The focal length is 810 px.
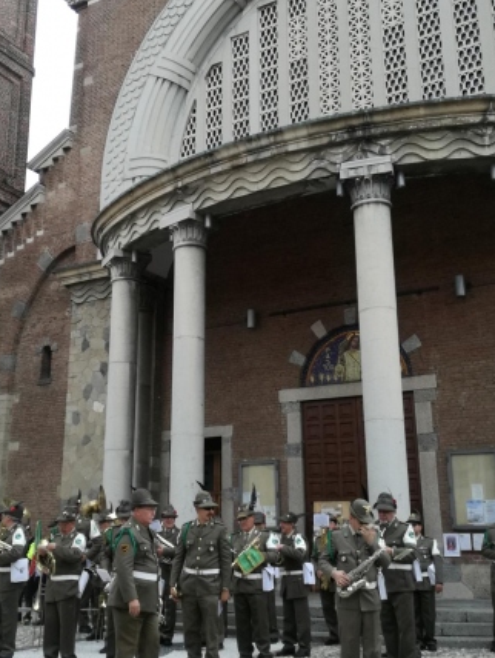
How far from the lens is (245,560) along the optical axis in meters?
9.57

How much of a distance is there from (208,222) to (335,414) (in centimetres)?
507

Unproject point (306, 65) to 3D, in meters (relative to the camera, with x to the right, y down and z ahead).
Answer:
(1.25, -5.58, 17.10)

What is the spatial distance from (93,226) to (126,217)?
2.19 metres

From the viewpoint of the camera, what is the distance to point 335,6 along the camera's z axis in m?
17.1

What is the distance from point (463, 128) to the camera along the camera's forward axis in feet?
42.3

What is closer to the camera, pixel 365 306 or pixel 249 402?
pixel 365 306

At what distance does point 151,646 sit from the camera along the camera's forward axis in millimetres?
7491

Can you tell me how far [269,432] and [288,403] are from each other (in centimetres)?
76

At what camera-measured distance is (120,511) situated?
1032cm

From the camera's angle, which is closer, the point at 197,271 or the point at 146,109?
the point at 197,271

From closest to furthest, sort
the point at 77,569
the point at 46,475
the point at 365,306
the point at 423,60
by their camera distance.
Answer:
the point at 77,569 < the point at 365,306 < the point at 423,60 < the point at 46,475

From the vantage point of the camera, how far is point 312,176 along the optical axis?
536 inches

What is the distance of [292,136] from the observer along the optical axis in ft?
44.6

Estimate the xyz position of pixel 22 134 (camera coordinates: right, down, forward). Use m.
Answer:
(-7.15, -6.17, 25.34)

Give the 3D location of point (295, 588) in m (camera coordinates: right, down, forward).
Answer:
(0.60, 3.26, 10.40)

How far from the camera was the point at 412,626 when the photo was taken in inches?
347

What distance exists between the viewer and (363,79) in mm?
16265

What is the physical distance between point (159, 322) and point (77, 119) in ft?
19.9

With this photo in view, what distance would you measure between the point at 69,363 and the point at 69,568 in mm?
10477

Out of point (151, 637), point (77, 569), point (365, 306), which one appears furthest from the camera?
point (365, 306)

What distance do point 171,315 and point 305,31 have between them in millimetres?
7114
